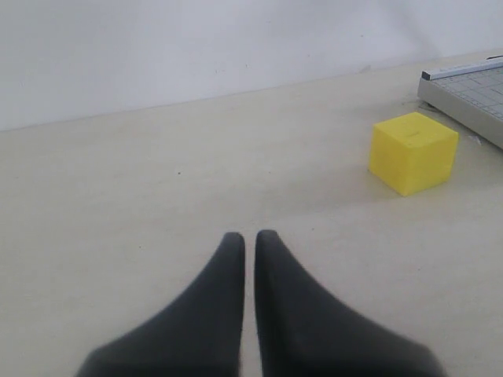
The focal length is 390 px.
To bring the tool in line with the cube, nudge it right.
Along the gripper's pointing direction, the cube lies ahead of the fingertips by 0.26 m.
